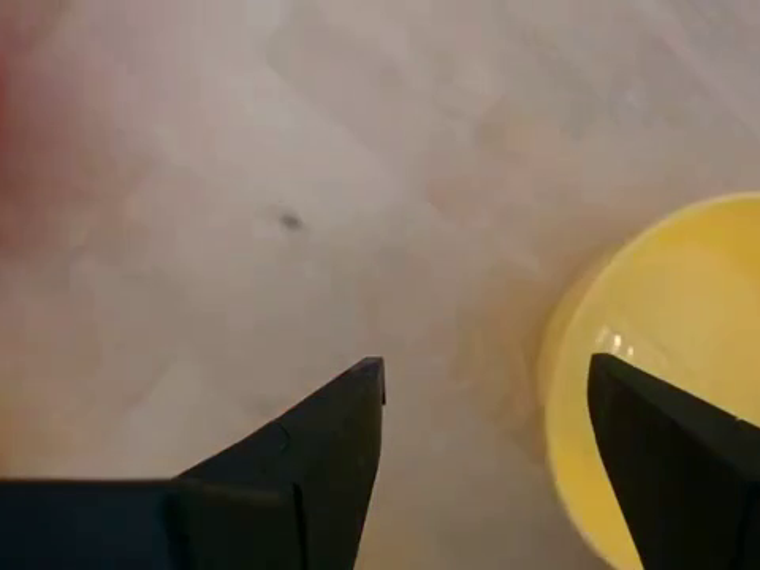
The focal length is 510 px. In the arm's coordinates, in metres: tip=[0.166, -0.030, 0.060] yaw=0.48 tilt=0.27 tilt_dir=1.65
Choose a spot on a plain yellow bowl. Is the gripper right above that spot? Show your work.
Plain yellow bowl: pixel (756, 301)
Where the gripper would land: (440, 319)
Gap right in the image ≈ 0.115 m
Gap up in the image ≈ 0.005 m
Image right, in the arm's axes = (cos(yaw), sin(yaw)) = (cos(0.48), sin(0.48)) = (0.887, 0.462)
Image up, in the arm's axes = (-sin(yaw), cos(yaw)) = (-0.462, 0.887)
Move = gap right × image right + gap up × image up = 0.115 × (0.887, 0.462) + 0.005 × (-0.462, 0.887) = (0.100, 0.058) m
Target = tip + move = (0.166, -0.030) + (0.100, 0.058) = (0.266, 0.028) m
Distance to move = √(0.100² + 0.058²) = 0.116 m
Lined up (within 0.02 m)? 0.116 ≥ 0.02, so no
